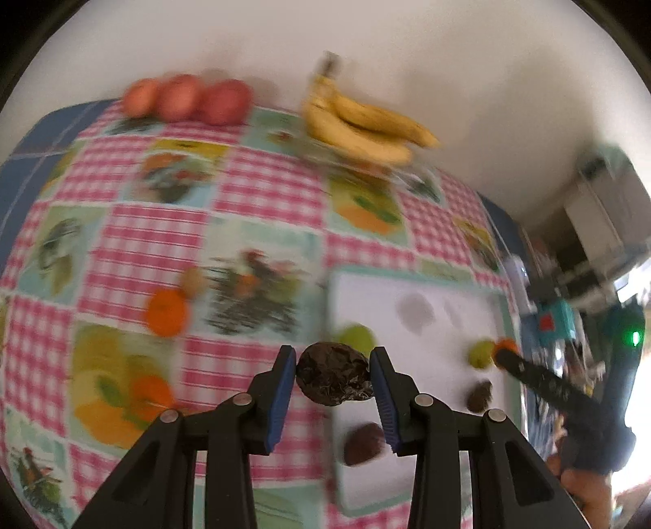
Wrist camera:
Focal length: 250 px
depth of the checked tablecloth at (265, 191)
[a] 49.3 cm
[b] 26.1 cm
[b] 26.1 cm
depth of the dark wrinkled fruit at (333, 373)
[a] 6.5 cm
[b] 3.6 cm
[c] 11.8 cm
[c] 11.8 cm
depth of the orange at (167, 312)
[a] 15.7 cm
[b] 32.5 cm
[a] 15.7 cm
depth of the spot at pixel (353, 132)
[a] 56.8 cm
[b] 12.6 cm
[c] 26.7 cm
[c] 26.7 cm
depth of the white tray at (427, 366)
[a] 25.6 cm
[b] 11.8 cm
[a] 25.6 cm
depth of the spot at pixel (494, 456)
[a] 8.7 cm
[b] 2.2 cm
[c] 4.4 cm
[c] 4.4 cm
